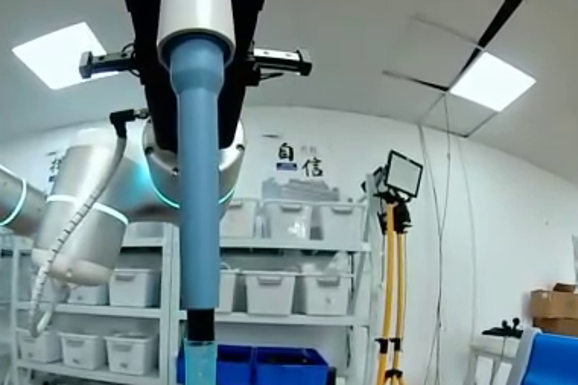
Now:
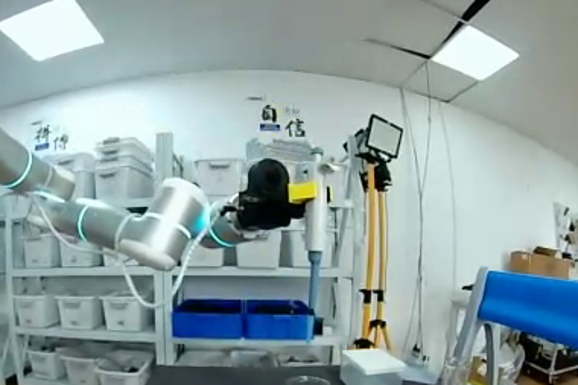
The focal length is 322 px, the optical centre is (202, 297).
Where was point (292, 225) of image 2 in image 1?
[307, 270]
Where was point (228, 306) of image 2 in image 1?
[237, 354]
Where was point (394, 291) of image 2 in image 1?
[412, 338]
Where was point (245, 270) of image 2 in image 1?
[256, 316]
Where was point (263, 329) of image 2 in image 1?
[273, 380]
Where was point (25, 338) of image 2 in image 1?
[27, 371]
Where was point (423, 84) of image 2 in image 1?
[442, 119]
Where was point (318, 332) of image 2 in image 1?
[331, 383]
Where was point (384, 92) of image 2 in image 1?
[403, 129]
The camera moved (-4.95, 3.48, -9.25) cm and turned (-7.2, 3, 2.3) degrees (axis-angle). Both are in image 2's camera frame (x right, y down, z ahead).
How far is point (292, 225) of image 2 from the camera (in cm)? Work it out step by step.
In image 1: (307, 270)
Lens distortion: small
Corrected for the turn = (307, 270) rotated by (7.2, -3, -2.3) degrees = (288, 225)
Disparity in x = 288 - 292 = -4 px, too small to triangulate
Depth ~ 174.4 cm
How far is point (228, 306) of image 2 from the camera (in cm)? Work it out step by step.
In image 1: (237, 354)
Lens distortion: small
Corrected for the turn = (237, 354) rotated by (7.2, -3, -2.3) degrees = (221, 312)
Disparity in x = 221 - 228 = -7 px, too small to triangulate
Depth ~ 231.3 cm
